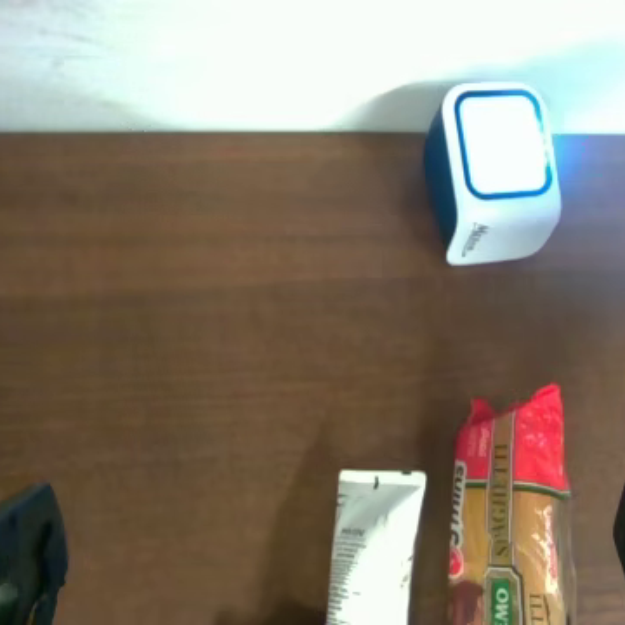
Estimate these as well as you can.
If the white tube and the packet at [509, 518] were both pushed rightward across the camera's view, which of the white tube or the packet at [509, 518] would be in the lead? -> The packet.
Suppose you tipped the photo onto its side so its top edge faced right. Which of the packet at [509, 518] or the white barcode scanner would sit nearer the left edge? -> The packet.
Which direction, right or left as seen in the image, should the white tube be nudged to get it closer to the white barcode scanner? -> Right.
With sorted(objs, key=lambda o: -o.x), would the packet at [509, 518] appear after or before a detection at the image's centre column? -> Before.
